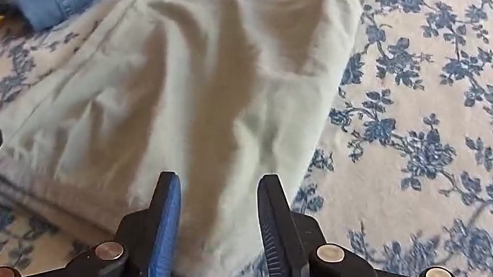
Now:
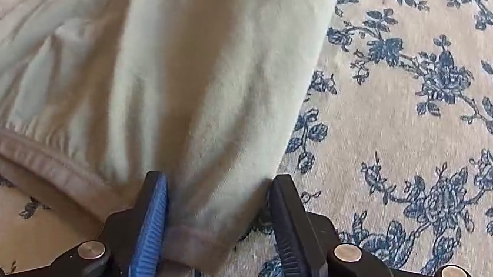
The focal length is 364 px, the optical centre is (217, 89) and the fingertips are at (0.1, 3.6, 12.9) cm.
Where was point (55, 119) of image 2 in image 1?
[96, 177]
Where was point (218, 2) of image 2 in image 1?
[238, 80]
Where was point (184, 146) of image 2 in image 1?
[206, 215]
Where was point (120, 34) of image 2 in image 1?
[153, 107]
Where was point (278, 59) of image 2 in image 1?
[286, 136]
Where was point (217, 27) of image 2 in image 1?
[237, 105]
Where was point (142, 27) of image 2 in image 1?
[171, 101]
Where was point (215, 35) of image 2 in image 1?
[234, 113]
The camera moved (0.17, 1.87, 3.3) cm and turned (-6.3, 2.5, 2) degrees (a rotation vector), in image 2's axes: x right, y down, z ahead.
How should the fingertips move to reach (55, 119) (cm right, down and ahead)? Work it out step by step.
Same point in image 1: (96, 177)
Lens distortion: too large to triangulate
Estimated depth ≈ 15.2 cm
Right of the camera ≈ -7.3 cm
Down from the camera ≈ 1.3 cm
From the fingertips = (right, down, depth) - fingertips = (-7.3, 1.3, 15.2) - (0.1, 3.6, 12.9) = (-7.4, -2.3, 2.3) cm
Is that point where the fingertips would close? no
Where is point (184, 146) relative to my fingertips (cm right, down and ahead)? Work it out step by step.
Same point in image 1: (206, 215)
Lens distortion: too large to triangulate
Estimated depth ≈ 12.7 cm
Right of the camera = (x - centre x) * depth / focal length = (184 - 217) * 12.7 / 364 = -1.2 cm
Down from the camera = (y - centre y) * depth / focal length = (146 - 89) * 12.7 / 364 = 2.0 cm
From the fingertips = (right, down, depth) - fingertips = (-1.2, 2.0, 12.7) - (0.1, 3.6, 12.9) = (-1.3, -1.6, -0.2) cm
Is that point where the fingertips would close? maybe
